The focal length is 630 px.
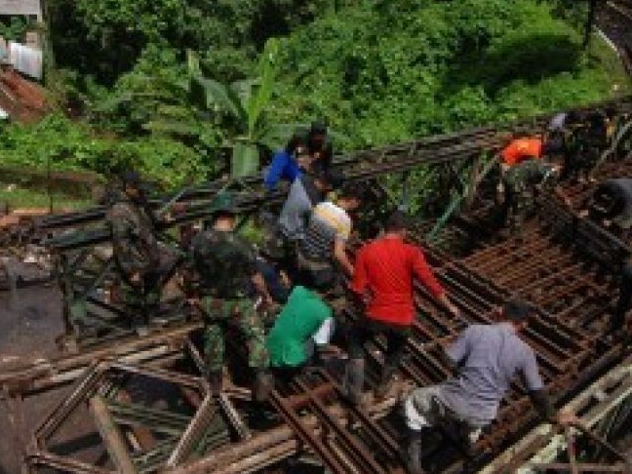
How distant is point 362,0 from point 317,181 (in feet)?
94.1

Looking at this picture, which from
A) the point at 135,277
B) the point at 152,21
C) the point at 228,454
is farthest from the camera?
the point at 152,21

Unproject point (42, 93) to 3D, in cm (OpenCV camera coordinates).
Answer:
(-1137, -599, 2644)

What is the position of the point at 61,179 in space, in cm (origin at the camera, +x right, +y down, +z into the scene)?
(-606, -137, 1519)

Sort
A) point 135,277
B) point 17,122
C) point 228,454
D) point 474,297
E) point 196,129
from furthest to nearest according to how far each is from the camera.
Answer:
point 17,122
point 196,129
point 474,297
point 135,277
point 228,454

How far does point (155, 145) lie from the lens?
1651cm

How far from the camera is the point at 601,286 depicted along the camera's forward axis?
8515 mm

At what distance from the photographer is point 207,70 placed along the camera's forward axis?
18207mm

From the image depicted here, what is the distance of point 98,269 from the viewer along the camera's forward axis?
742 centimetres

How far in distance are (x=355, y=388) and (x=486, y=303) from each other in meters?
2.56

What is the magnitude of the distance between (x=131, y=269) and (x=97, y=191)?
353 inches

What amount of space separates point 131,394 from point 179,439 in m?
2.99

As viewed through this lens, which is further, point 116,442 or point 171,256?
point 171,256

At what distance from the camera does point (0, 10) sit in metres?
30.5

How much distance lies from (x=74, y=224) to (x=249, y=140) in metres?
8.51

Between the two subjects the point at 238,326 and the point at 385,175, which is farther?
the point at 385,175

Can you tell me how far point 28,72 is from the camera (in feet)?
91.5

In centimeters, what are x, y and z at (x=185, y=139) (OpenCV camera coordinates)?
(-350, -262, 1702)

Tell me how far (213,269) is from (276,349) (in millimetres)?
1040

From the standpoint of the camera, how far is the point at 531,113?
18293mm

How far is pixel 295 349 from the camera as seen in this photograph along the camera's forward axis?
6.06m

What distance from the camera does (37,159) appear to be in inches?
651

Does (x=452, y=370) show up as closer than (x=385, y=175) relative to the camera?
Yes
